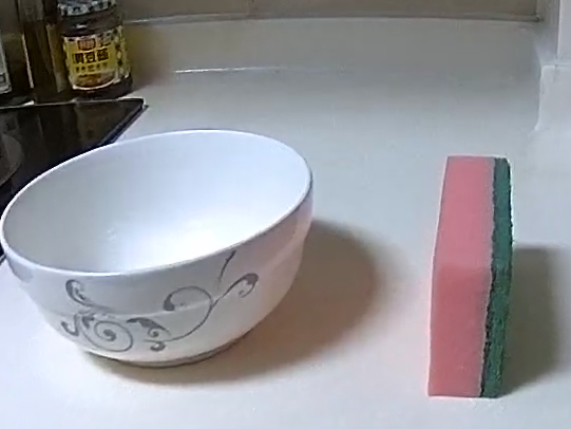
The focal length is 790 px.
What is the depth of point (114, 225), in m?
0.435
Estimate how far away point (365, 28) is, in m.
0.731
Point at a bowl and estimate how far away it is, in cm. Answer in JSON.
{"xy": [179, 203], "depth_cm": 45.0}
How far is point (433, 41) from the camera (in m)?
0.731
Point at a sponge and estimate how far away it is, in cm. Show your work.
Position in the image: (472, 242)
Edge pixels: (431, 274), (509, 278)
Size in pixels = √((509 - 431)² + (278 - 274)²) = 78 px
Actual size ≈ 3.2 cm
Distance from the camera = focal length × actual size / size in pixels = 790 × 3.2 / 78 = 32.4 cm
